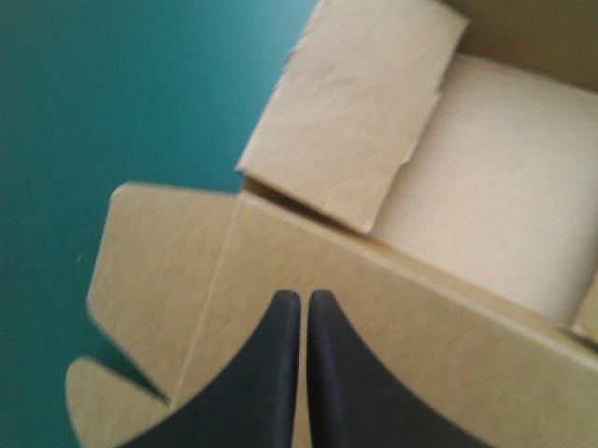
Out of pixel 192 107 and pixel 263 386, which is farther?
pixel 192 107

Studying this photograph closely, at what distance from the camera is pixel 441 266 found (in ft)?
1.144

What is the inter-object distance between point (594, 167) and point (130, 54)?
429 mm

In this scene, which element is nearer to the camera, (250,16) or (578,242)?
(578,242)

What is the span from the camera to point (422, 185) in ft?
1.215

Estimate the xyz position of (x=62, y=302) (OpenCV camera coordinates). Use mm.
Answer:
(-219, 94, 433)

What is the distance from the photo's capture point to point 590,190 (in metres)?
0.333

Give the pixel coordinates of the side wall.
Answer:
(356, 121)

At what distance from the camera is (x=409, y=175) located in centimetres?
37.4

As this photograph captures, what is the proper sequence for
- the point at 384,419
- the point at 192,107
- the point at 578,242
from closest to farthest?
the point at 384,419 → the point at 578,242 → the point at 192,107

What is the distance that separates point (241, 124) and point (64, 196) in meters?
0.193

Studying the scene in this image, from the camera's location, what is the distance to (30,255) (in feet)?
1.494

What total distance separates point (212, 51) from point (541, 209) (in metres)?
0.321

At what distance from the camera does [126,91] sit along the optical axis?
1.535ft

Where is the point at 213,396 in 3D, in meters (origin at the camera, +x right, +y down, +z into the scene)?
(-0.013, 0.030, 0.073)

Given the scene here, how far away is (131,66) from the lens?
1.552 ft

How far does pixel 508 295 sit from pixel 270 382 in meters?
0.301

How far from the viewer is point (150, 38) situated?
47.4cm
